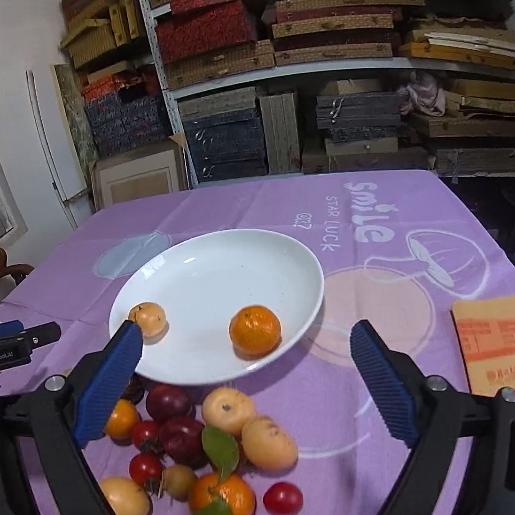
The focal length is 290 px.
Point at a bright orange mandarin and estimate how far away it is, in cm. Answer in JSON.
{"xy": [254, 331], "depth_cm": 24.8}
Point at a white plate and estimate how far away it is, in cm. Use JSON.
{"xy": [213, 267], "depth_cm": 41.0}
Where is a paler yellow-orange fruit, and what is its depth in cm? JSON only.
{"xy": [148, 319], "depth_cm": 29.3}
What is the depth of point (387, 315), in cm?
27.8
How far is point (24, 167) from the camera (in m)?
1.134
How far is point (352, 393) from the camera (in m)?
0.215
